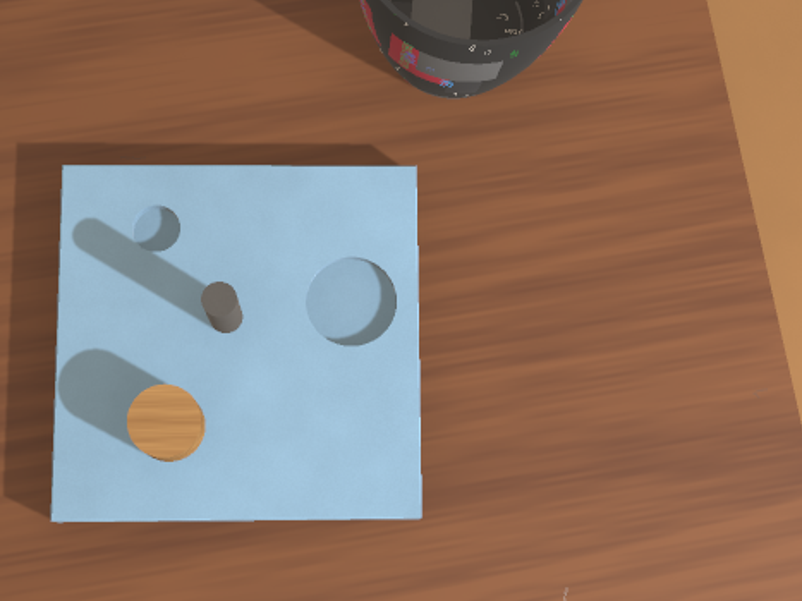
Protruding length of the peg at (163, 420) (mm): 18
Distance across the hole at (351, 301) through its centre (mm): 33
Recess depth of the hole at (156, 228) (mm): 5
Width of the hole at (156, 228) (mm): 18
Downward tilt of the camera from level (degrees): 79
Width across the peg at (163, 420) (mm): 25
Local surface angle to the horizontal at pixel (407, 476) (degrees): 0
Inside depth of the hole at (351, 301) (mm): 4
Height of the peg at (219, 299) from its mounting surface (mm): 34
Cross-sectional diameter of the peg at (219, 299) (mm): 12
